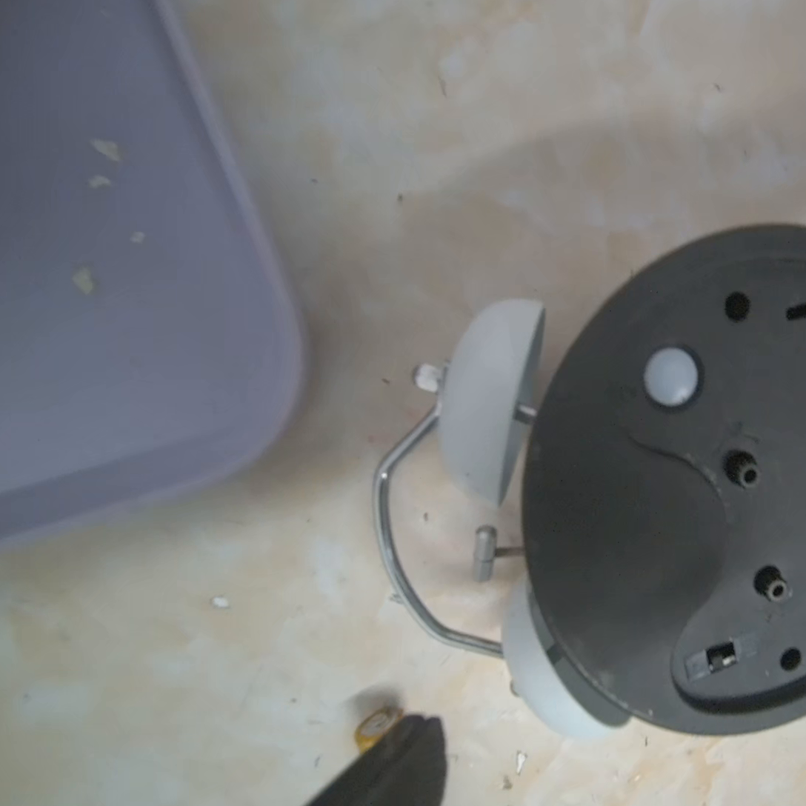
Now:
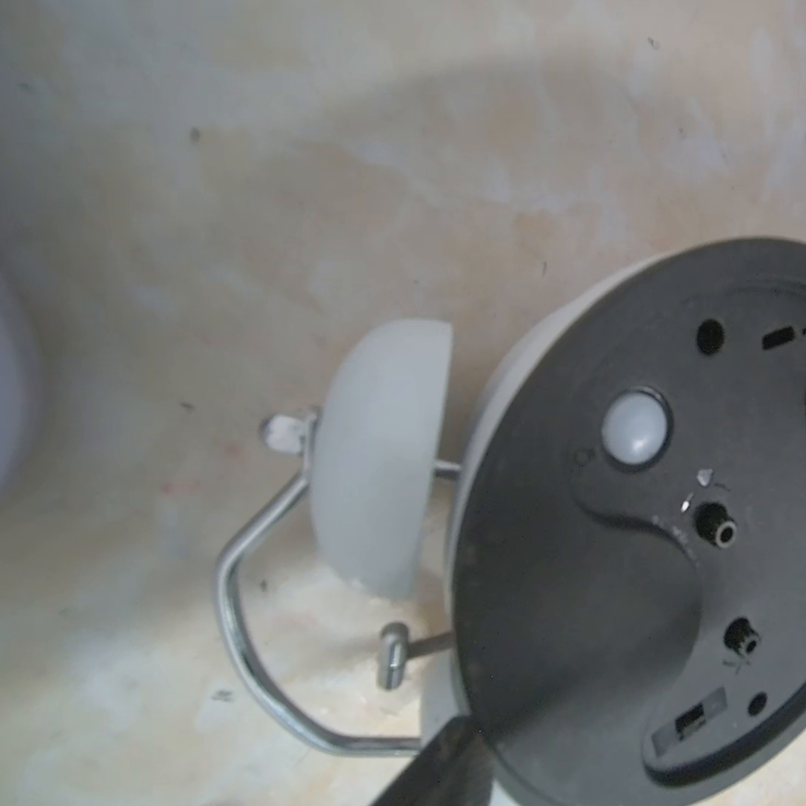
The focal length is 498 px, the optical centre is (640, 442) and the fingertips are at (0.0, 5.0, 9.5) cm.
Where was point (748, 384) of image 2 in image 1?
[774, 350]
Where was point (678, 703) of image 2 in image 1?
[708, 634]
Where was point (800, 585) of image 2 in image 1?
out of view
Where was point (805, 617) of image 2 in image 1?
out of view
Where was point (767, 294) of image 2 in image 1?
[791, 272]
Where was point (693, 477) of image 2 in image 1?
[723, 425]
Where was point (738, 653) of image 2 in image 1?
[768, 599]
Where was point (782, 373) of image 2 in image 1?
out of view
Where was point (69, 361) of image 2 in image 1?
[323, 350]
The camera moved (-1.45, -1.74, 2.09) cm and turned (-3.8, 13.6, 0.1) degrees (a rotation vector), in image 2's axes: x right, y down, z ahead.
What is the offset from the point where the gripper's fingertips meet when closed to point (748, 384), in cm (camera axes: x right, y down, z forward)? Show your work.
Same point in image 1: (774, 350)
Lens distortion: small
Corrected for the turn = (774, 350) rotated by (3.8, -13.6, -0.1) degrees = (653, 319)
Parallax in x = 653 - 748 = -95 px
Pixels from centre = 653 - 640 = 13 px
Depth = (focal length · move right - pixels from centre · move ahead) / parallax = (498 · (-1.45) - 13 · 2.09) / (-95) = (-722.1 - 27.17) / (-95) = -749.27 / (-95) = 7.9 cm
Right of the camera = (x - centre x) · depth / focal length = (748 - 640) · 7.9 / 498 = 1.7 cm
Down from the camera = (y - centre y) · depth / focal length = (384 - 442) · 7.9 / 498 = -0.9 cm
Offset = (right, down, depth) - fingertips = (1.7, -0.9, 7.9) - (0.0, 5.0, 9.5) = (1.7, -5.9, -1.6) cm
Is that point where the fingertips would close? no
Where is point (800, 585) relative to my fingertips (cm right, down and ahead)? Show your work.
Same point in image 1: out of view, so can't triangulate
Depth by eye ≈ 10.7 cm
Right of the camera ≈ 3.4 cm
Down from the camera ≈ 2.9 cm
Offset = (right, down, depth) - fingertips = (3.4, 2.9, 10.7) - (0.0, 5.0, 9.5) = (3.4, -2.1, 1.2) cm
Is that point where the fingertips would close? no
